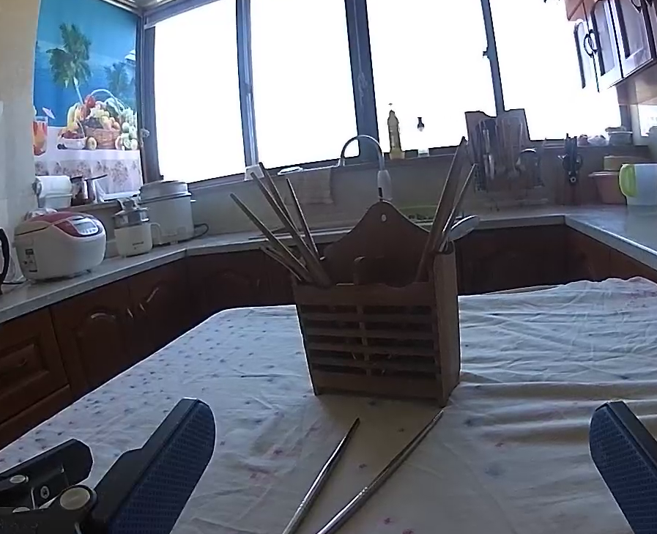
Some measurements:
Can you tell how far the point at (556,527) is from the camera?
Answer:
0.21 m
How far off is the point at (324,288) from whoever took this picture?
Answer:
0.43 m
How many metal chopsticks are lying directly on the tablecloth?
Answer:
Two chopsticks
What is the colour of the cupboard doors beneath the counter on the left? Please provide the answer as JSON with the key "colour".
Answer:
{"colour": "brown"}
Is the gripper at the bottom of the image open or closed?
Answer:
Open
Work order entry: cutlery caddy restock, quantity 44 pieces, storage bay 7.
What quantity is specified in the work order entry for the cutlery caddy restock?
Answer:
The specified quantity is 44 pieces.
